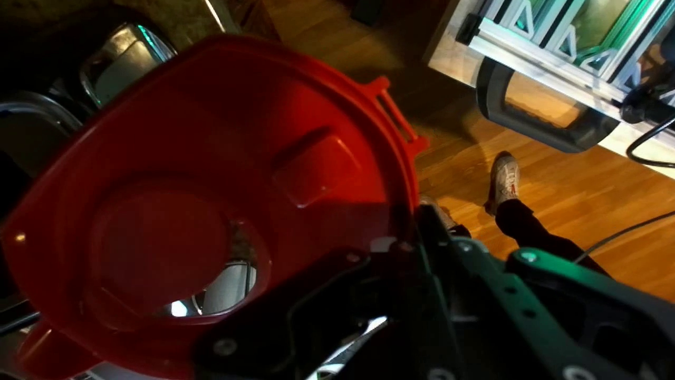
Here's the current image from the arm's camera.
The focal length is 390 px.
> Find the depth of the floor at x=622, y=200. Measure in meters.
1.695 meters.
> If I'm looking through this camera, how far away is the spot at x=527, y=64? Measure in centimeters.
51.3 centimeters.
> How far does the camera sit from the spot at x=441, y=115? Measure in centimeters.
140.3 centimeters.
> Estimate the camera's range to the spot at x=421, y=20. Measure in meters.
1.218 meters.
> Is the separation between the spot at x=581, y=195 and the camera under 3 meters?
Yes.
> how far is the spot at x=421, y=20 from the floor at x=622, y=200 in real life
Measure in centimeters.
123.4 centimeters.
